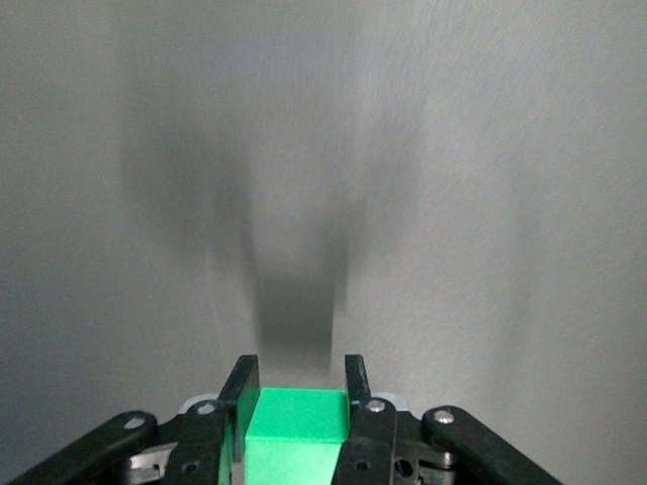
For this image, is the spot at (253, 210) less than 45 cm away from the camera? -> Yes.
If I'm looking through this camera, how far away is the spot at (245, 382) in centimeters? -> 13.8 cm, roughly.
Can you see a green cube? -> Yes.
